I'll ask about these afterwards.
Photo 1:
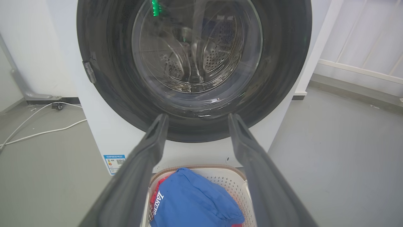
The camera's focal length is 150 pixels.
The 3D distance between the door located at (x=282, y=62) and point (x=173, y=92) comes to 29.7 centimeters.
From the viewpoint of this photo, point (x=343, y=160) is 74.4 centimeters away.
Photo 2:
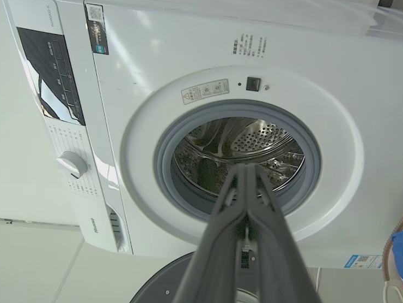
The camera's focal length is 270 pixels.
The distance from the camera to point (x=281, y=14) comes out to 40.9 centimeters.
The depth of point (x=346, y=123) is 45.5 centimeters.
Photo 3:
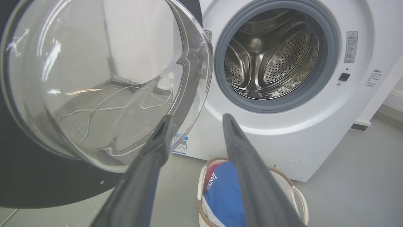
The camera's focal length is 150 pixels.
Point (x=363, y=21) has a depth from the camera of 35.1 centimeters.
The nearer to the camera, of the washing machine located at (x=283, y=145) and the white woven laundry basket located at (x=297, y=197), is the white woven laundry basket.
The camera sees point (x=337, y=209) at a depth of 58.9 centimeters.
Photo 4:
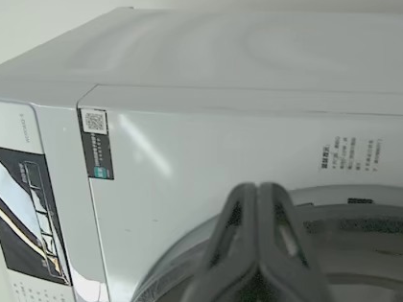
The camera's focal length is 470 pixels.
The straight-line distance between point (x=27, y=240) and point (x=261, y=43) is 35.0 centimeters.
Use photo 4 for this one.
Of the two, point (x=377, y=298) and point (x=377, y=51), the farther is point (x=377, y=51).
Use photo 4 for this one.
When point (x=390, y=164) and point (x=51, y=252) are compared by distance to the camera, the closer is point (x=390, y=164).
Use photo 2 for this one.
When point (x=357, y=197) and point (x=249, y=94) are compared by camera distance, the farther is point (x=357, y=197).
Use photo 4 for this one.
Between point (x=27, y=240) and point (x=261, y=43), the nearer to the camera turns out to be point (x=27, y=240).
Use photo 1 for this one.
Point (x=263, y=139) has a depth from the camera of 56.6 centimeters.
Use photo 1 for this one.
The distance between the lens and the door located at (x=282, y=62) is 36.4 centimeters.
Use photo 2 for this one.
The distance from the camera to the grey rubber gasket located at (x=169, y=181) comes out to 59.6 centimeters.
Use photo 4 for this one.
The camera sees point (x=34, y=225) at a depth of 48.2 centimeters.
